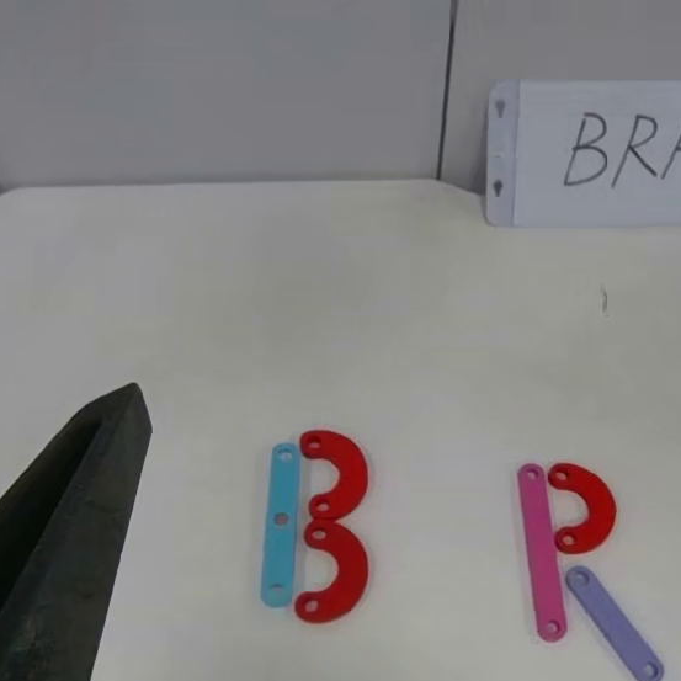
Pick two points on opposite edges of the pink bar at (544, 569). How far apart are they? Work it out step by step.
Physical size ≈ 12.5 cm
Opposite edges: (530, 463), (554, 641)
Size in pixels = √((554 - 530)² + (641 - 463)²) = 180 px
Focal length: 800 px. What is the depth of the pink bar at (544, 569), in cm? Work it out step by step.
Depth = focal length × physical size / size in pixels = 800 × 12.5 / 180 = 55.6 cm
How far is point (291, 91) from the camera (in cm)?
65.2
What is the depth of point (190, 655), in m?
0.488
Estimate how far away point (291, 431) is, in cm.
57.5
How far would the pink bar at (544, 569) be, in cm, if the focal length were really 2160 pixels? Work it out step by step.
Depth = focal length × physical size / size in pixels = 2160 × 12.5 / 180 = 150.0 cm
